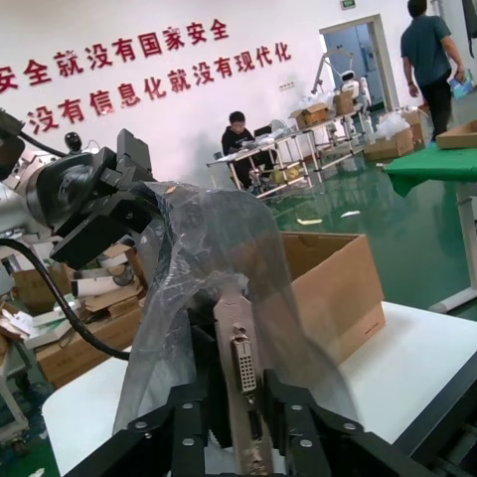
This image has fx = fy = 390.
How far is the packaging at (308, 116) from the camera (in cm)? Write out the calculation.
Physical span: about 39.3 cm
Edges: (296, 121), (327, 110)
Span in pixels = sqrt((327 - 296)^2 + (121 - 110)^2) = 33 px
Depth = focal length * physical span / span in pixels = 390 * 39.3 / 33 = 464.5 cm
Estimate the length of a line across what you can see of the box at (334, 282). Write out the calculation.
Physical span: about 19.8 cm
Edges: (322, 234), (353, 352)
Span in pixels = sqrt((353 - 322)^2 + (352 - 234)^2) = 122 px
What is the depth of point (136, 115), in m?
4.991
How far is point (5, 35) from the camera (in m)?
4.305
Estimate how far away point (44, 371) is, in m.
1.822
